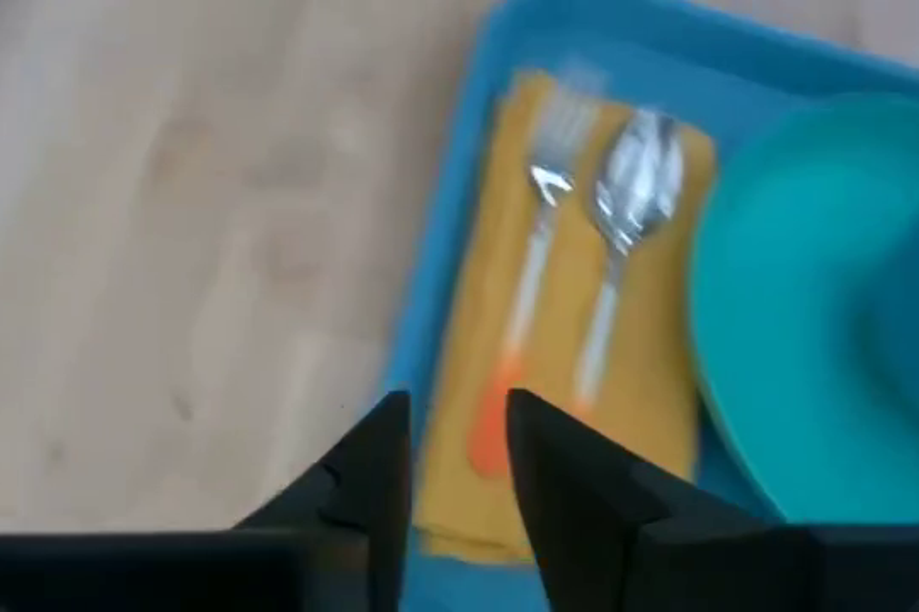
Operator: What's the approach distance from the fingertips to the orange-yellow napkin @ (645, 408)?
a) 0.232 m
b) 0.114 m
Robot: b)
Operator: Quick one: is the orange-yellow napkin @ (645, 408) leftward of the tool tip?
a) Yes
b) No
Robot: b)
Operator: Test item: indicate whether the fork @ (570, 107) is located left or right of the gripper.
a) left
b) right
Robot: b)
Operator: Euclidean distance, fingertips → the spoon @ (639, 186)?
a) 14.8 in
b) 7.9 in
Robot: b)
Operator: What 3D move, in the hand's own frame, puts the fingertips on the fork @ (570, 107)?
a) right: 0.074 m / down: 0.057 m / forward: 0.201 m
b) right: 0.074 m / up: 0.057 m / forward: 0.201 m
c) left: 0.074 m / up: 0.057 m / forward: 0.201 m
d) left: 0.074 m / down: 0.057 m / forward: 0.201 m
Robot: b)
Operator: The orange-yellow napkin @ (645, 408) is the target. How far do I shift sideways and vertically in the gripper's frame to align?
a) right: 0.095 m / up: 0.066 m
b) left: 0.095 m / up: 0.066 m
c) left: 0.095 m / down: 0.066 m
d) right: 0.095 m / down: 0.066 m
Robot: d)
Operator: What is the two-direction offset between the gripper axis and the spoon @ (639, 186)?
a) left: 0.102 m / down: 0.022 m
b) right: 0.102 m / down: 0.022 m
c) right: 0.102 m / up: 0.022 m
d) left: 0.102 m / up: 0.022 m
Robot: c)
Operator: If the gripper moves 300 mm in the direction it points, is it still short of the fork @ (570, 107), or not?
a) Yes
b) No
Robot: b)
